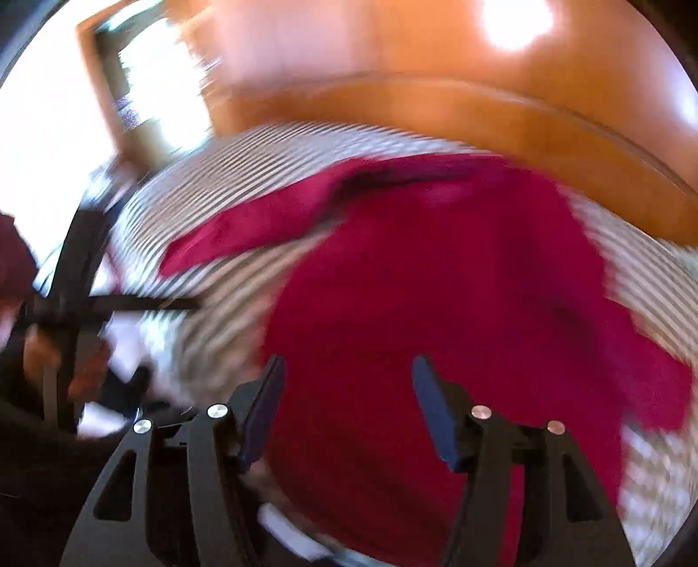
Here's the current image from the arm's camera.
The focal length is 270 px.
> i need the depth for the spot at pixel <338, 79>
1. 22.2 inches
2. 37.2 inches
1
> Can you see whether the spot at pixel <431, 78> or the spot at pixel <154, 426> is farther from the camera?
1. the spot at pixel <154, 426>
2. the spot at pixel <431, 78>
2
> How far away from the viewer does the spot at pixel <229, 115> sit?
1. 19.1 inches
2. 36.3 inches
2
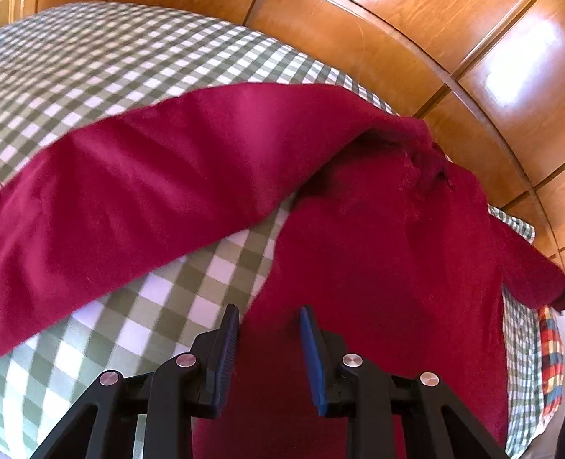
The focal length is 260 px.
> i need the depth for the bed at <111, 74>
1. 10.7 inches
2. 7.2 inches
2
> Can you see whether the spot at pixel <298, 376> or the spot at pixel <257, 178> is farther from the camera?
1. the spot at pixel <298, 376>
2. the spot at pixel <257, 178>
2
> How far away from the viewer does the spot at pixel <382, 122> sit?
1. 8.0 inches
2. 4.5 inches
1
